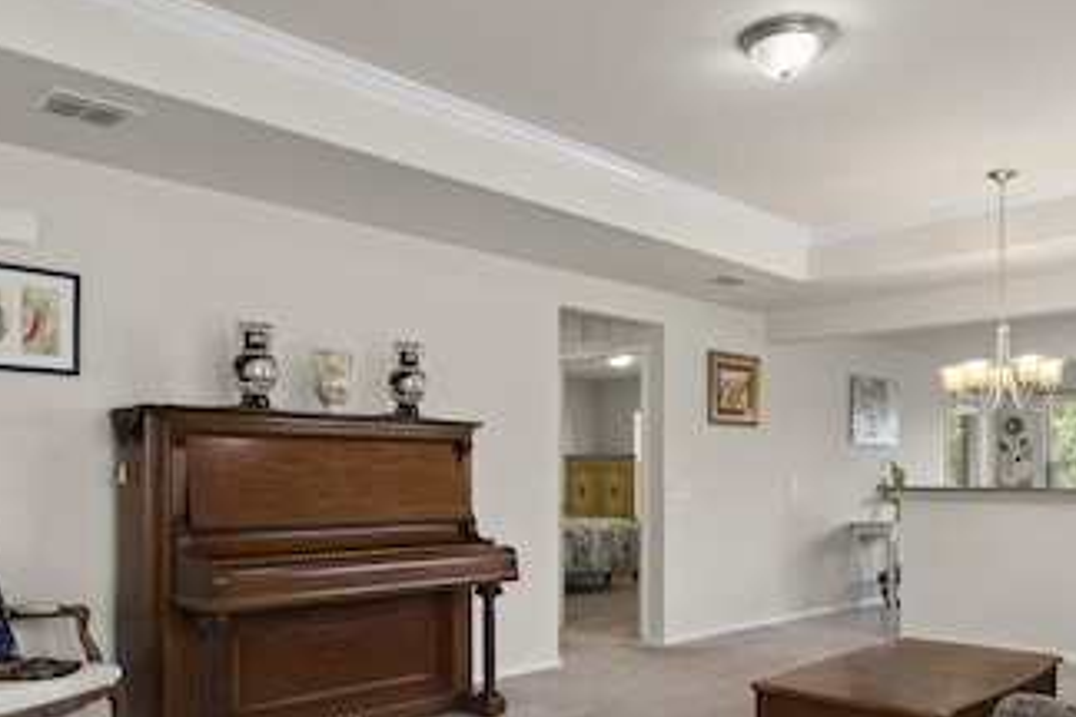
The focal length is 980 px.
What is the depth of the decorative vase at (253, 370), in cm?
398.8
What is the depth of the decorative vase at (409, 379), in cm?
453.1
